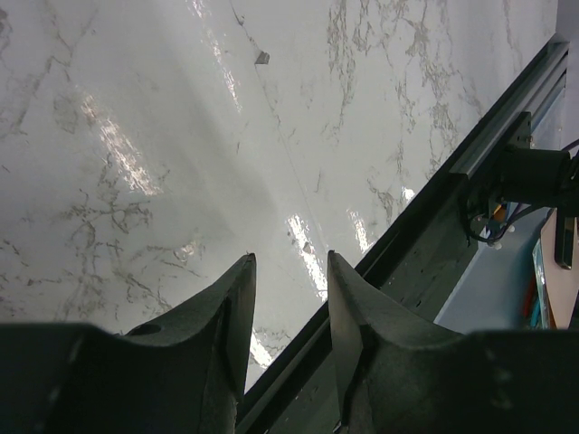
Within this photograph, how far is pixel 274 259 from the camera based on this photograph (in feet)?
0.651

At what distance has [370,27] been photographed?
0.703ft

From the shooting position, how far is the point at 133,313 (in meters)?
0.147

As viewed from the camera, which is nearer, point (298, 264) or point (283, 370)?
point (298, 264)

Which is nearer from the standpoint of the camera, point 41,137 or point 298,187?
point 41,137

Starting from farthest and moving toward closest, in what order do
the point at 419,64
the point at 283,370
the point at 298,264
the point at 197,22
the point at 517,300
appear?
1. the point at 517,300
2. the point at 419,64
3. the point at 283,370
4. the point at 298,264
5. the point at 197,22

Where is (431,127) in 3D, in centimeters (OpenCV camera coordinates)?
(11.5, -7.6, 29.5)

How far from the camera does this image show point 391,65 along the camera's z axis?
0.237m

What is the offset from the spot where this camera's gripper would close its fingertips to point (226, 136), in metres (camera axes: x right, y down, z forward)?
(-0.029, -0.056, 0.012)

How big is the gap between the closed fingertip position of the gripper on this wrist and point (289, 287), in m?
0.066

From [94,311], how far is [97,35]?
100mm

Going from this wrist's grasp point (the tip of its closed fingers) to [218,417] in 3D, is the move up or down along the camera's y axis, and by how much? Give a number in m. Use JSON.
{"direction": "down", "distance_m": 0.025}

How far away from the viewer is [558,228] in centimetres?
69.3

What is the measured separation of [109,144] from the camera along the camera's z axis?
0.128m

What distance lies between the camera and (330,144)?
0.211m

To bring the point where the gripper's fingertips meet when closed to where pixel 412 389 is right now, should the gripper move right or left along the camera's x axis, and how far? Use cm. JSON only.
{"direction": "right", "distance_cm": 1.9}

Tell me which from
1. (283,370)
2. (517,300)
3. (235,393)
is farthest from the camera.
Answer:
(517,300)

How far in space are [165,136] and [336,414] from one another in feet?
0.787

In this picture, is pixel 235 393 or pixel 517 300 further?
pixel 517 300

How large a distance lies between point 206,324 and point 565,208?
0.408 meters

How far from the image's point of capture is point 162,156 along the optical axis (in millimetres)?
142

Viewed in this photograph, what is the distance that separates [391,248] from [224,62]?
0.210 metres

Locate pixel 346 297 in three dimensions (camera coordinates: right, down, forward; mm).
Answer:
(14, 21, 96)

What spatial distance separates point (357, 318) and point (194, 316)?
0.124 ft

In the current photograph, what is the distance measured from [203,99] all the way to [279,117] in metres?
0.043

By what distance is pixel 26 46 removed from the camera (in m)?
0.107

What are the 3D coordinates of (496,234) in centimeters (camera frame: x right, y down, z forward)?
(25.8, 2.1, 45.0)
